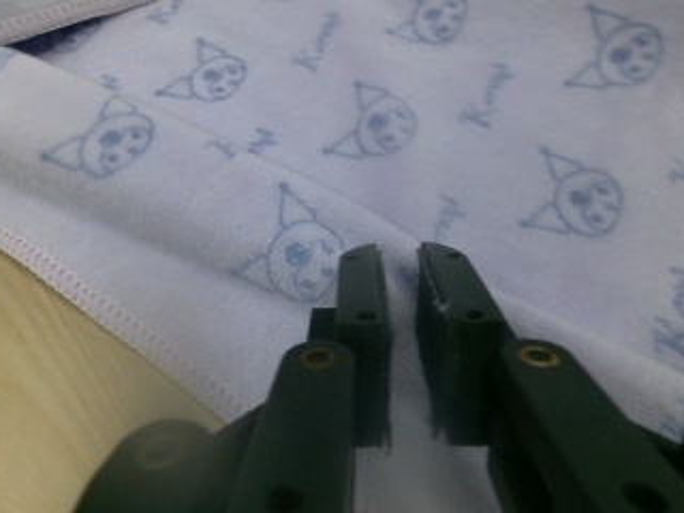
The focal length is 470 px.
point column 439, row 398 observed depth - 3.1 inches.
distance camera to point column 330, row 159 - 5.6 inches.
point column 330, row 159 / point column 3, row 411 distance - 4.4 inches.
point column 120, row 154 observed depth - 5.3 inches.
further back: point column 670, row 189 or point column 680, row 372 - Point column 670, row 189.
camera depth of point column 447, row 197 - 5.0 inches.
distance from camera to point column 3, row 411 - 4.9 inches.
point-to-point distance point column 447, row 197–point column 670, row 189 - 2.2 inches.
